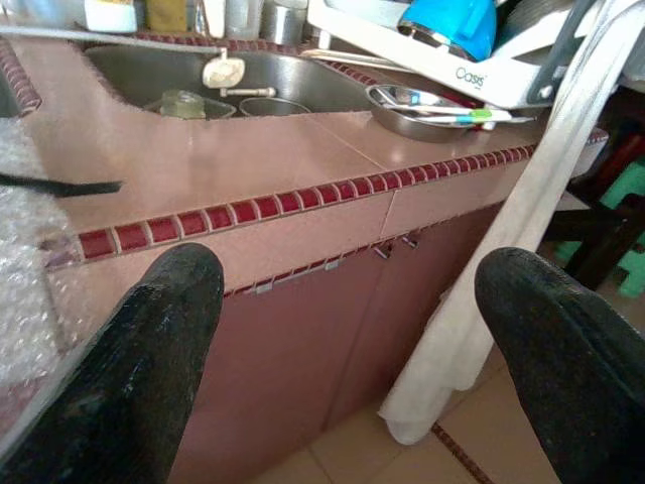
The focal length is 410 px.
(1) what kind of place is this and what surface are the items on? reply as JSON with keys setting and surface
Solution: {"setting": "kitchen", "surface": "pinkish tiled counter with red tile trim"}
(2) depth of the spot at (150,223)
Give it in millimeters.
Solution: The camera is 262 millimetres from the spot at (150,223).
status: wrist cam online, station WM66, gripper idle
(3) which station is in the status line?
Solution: Station WM66
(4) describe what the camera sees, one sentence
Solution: A tiled kitchen counter with a metal sink, a metal bowl of utensils, a white rack holding dishes and a long white cloth hanging down to the floor, seen between two black gripper fingers.
